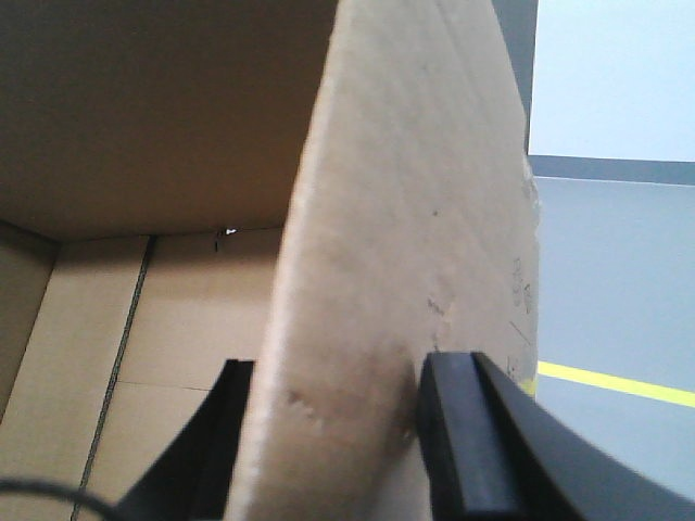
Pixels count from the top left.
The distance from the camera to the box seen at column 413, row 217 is 0.12 m.
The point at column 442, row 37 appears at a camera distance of 0.13 m.
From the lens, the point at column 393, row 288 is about 0.11 m away.
